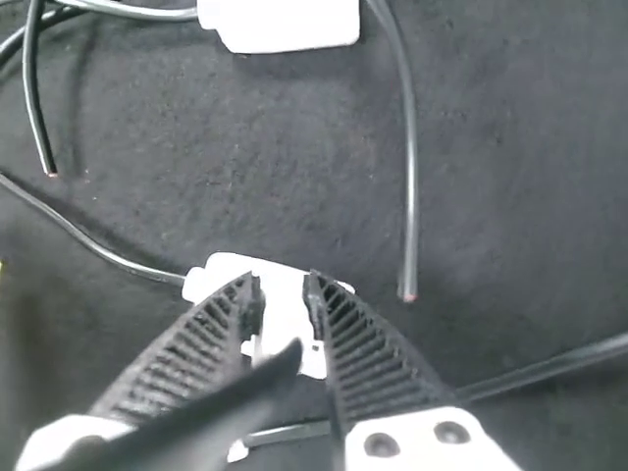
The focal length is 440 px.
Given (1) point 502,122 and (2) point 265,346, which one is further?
(1) point 502,122

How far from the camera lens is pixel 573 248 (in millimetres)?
140

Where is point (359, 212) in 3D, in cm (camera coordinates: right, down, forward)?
(1.8, -0.6, 15.2)

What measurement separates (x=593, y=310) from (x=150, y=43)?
17.8 centimetres

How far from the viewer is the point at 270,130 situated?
159mm

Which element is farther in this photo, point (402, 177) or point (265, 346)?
point (402, 177)

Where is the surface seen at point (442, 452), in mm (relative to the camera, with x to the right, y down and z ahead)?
(22, 36, 73)

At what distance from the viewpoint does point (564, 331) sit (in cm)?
13.9

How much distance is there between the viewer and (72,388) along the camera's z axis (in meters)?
0.168

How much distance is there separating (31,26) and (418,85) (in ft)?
0.455

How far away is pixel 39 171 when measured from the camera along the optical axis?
17.5 centimetres

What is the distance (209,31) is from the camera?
166 millimetres

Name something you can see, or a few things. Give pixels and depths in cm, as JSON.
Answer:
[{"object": "white connector", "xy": [214, 268], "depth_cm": 14.4}]

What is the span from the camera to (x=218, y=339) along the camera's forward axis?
0.330ft

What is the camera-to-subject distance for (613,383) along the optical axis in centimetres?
13.6

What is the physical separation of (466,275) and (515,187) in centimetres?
3.2

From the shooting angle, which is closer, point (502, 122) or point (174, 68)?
point (502, 122)

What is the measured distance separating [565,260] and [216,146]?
0.123 metres
